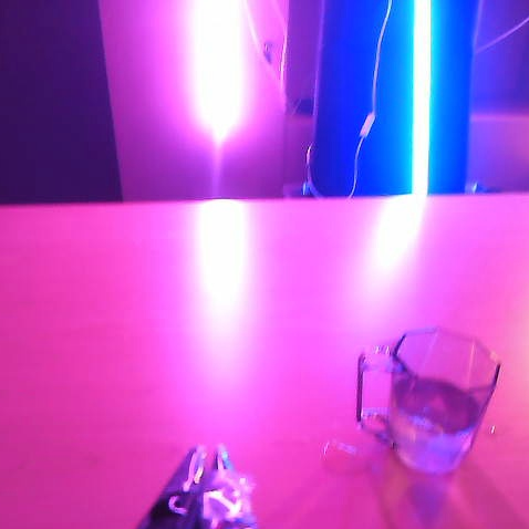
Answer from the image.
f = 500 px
Prompt: how far to the mug at pixel (443, 371) from the fingertips
Give it in inches. Tell me briefly.
Response: The gap between the jaw tips and the mug at pixel (443, 371) is about 15.4 in.

